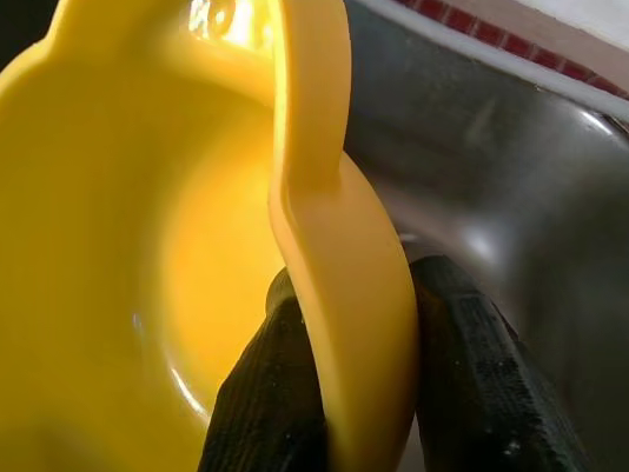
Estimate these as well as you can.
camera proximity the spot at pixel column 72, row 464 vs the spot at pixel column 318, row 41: The spot at pixel column 318, row 41
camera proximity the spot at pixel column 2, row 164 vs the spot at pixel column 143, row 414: The spot at pixel column 2, row 164
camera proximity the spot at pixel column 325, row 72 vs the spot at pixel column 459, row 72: The spot at pixel column 325, row 72
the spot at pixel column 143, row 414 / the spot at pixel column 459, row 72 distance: 10 inches
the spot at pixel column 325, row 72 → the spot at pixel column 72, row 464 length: 5 inches
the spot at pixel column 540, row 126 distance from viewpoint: 11 inches
